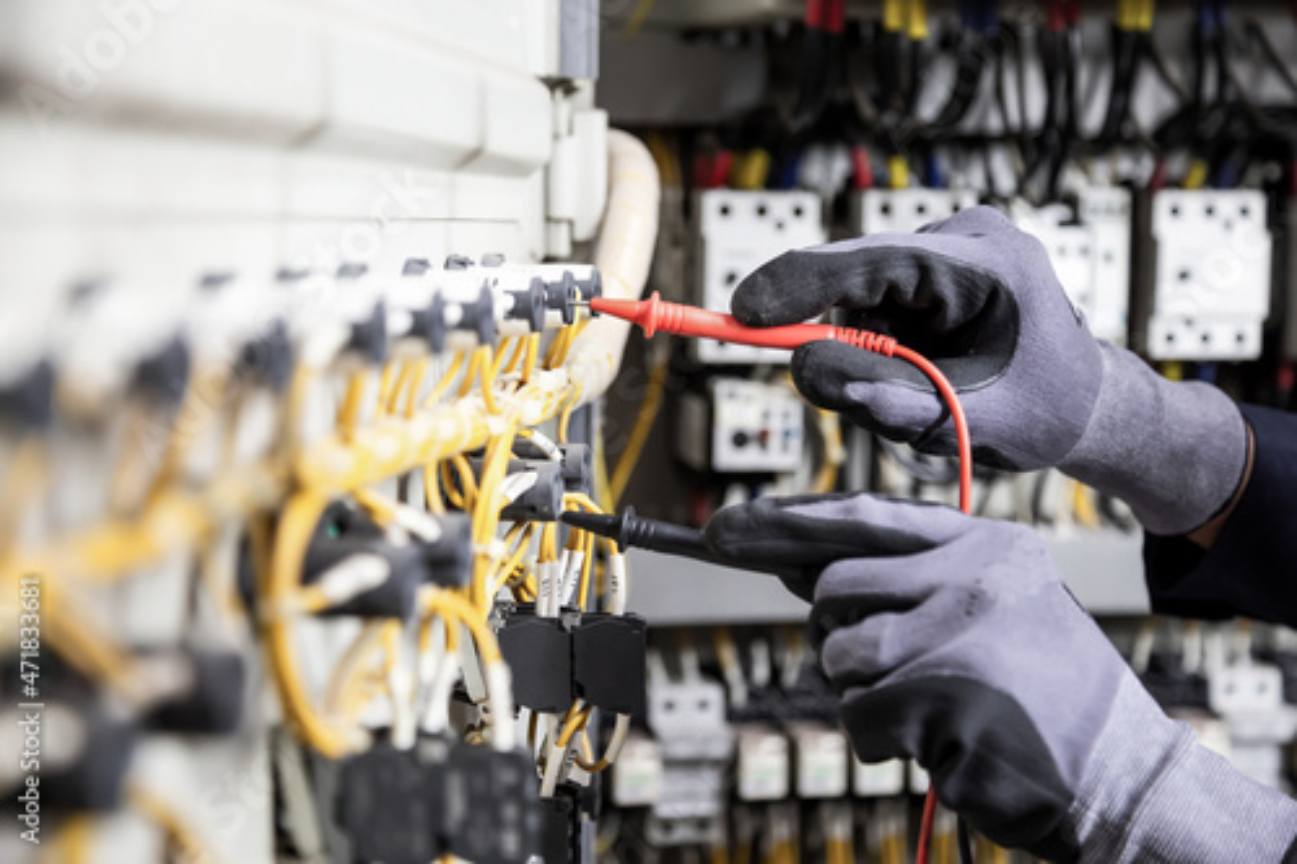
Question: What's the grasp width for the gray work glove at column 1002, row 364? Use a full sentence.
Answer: The physical width of the gray work glove at column 1002, row 364 comes out to 3.6 inches.

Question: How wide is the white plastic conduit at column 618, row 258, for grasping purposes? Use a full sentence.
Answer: The real-world width of the white plastic conduit at column 618, row 258 is close to 1.1 inches.

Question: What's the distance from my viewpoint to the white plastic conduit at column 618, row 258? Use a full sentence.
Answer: The range from the camera to the white plastic conduit at column 618, row 258 is 34.5 inches.

